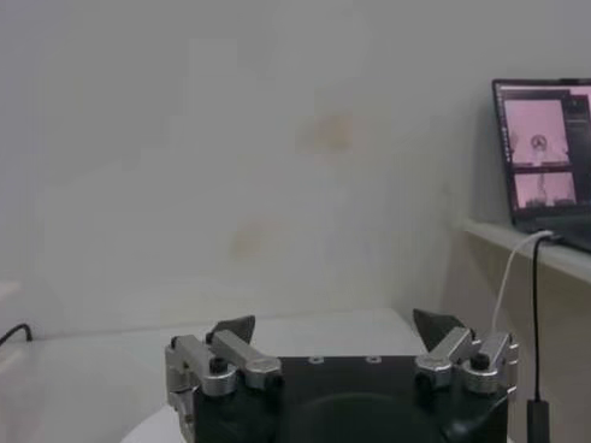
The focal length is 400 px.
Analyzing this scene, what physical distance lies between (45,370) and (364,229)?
1.758 feet

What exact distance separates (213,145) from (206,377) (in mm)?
554

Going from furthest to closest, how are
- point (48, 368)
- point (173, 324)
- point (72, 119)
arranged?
point (173, 324)
point (72, 119)
point (48, 368)

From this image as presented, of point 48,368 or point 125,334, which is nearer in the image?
point 48,368

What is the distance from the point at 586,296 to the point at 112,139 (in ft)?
2.926

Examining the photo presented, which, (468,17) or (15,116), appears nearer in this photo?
(15,116)

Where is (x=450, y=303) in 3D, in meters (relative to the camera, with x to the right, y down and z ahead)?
(0.307, 0.163, 0.762)

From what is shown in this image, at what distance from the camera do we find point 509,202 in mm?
642

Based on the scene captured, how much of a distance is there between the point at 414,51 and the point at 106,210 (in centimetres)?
58.1

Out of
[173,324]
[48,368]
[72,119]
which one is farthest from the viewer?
[173,324]

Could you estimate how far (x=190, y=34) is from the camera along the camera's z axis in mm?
628

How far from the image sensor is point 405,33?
2.200 feet

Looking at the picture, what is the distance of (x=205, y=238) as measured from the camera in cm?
68.2

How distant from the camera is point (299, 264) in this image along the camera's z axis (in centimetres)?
71.1

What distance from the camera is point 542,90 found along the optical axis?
0.690 m

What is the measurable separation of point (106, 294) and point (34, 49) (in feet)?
1.270

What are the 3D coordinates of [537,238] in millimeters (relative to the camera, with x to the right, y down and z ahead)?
(342, 24, 538)

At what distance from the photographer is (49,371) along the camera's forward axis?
56.9cm

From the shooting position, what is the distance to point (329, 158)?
2.254 ft

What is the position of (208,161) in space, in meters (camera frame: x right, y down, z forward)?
(-0.141, -0.098, 0.662)

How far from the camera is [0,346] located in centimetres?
64.3

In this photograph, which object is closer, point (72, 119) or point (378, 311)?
point (72, 119)

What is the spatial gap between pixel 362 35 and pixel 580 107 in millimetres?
422
